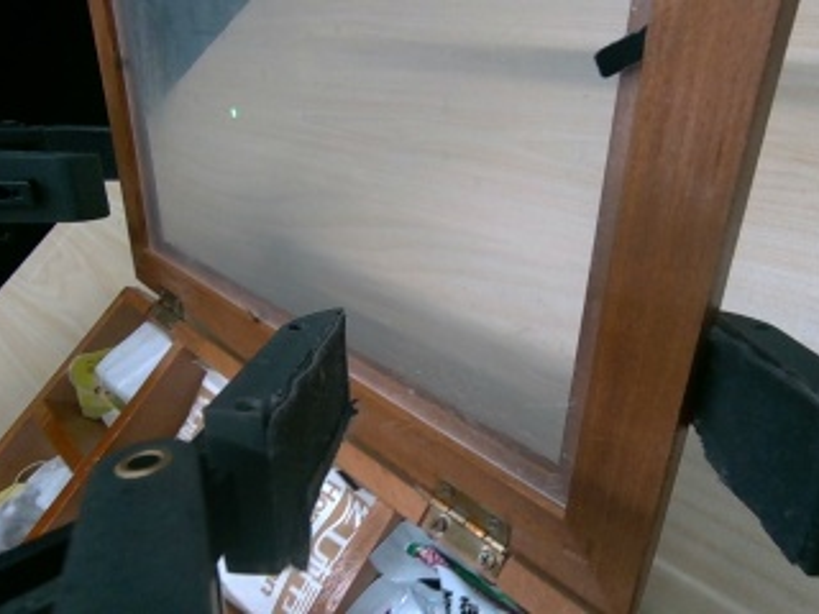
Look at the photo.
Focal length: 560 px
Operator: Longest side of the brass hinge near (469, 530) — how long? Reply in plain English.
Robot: Based on the photo, the length of the brass hinge near (469, 530) is estimated at 2.4 centimeters.
